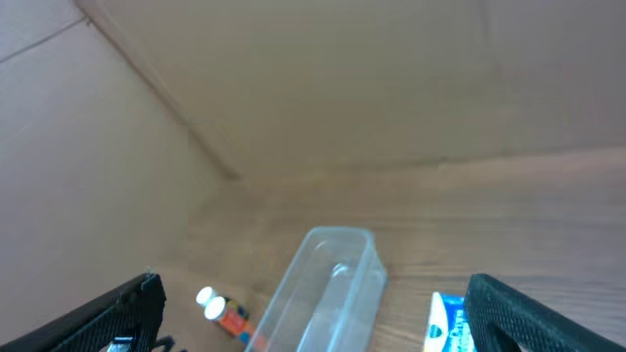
[request] depth from camera for the spot at pixel (625, 180)
Answer in inches. No need to be exact. Tell me briefly.
[reply] Maybe 18 inches.
[request] The spot at pixel (238, 84) or the spot at pixel (124, 305): which one is nearer the camera? Answer in a sentence.
[reply] The spot at pixel (124, 305) is closer.
[request] Estimate how far from the lens the spot at pixel (522, 73) is. Answer in inches. No need to be exact. Answer in a sentence.
[reply] It's 20 inches away.
[request] Tell me how far into the scene the spot at pixel (160, 110) sits, measured from the camera. Answer in inches. No need to be exact. Tell me briefly.
[reply] Estimated at 39 inches.
[request] So which is further, the spot at pixel (415, 311) or the spot at pixel (398, 203)? Tell me briefly.
[reply] Probably the spot at pixel (398, 203).
